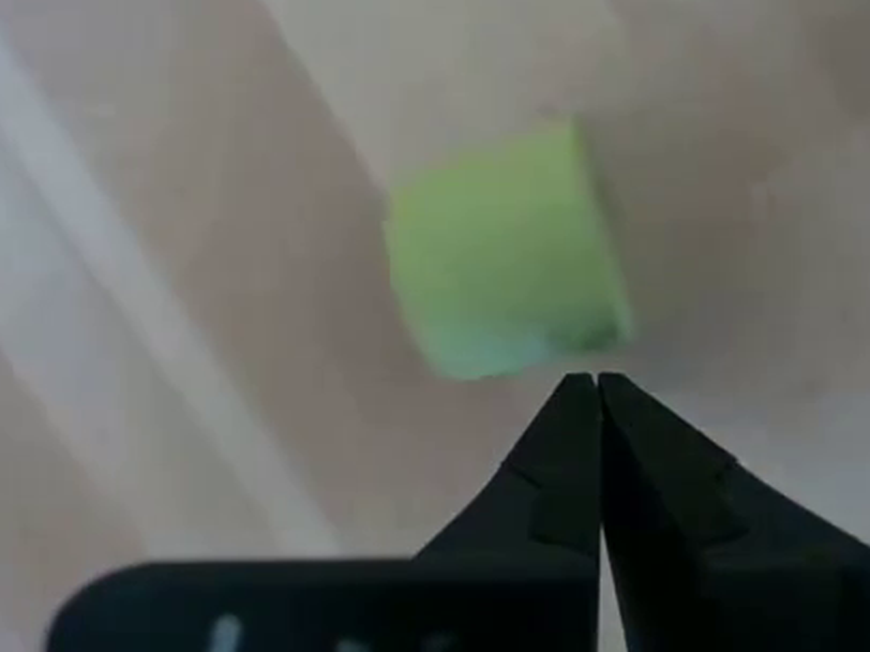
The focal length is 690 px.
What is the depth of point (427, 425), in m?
0.123
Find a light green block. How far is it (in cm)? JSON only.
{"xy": [500, 252], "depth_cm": 10.1}
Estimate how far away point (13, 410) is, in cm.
14.4
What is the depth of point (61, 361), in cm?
13.8
